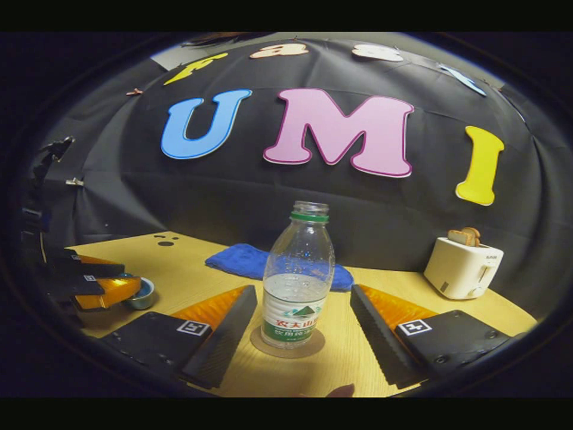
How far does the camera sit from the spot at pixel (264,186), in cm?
I'd say 50.0 centimeters.
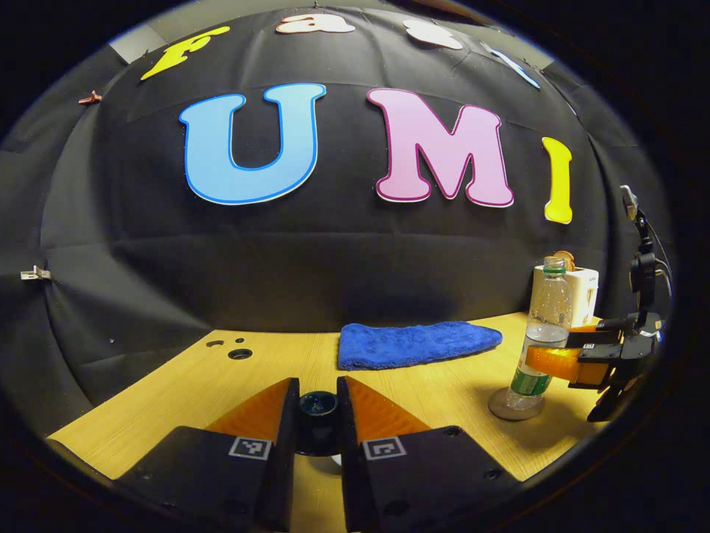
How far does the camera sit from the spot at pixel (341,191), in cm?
I'd say 46.0 centimeters.
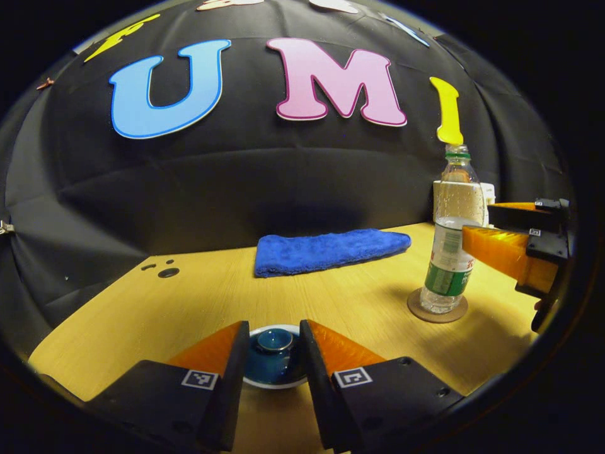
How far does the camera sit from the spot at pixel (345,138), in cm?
I'd say 45.0 centimeters.
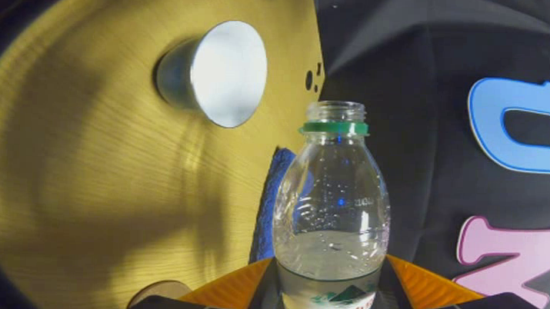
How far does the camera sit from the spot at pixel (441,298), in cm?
I'd say 6.1 centimeters.
